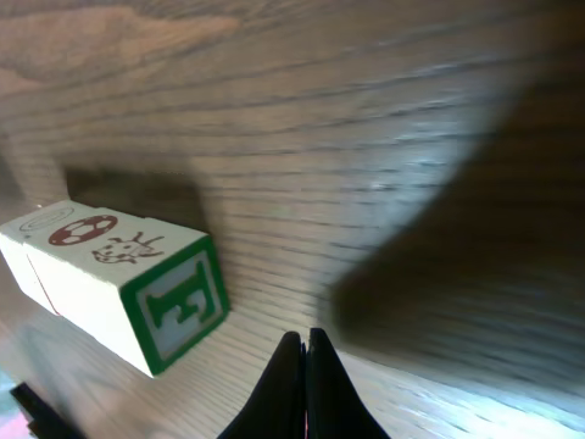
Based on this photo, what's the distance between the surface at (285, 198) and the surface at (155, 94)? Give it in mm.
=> 45 mm
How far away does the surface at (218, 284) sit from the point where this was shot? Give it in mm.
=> 117 mm
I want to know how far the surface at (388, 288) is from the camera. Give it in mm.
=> 80 mm
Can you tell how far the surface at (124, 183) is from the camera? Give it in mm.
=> 131 mm
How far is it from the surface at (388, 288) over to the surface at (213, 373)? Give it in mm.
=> 98 mm
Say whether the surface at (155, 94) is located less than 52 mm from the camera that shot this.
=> No
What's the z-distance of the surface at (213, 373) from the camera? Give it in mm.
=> 152 mm
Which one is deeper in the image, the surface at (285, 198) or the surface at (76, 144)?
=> The surface at (76, 144)
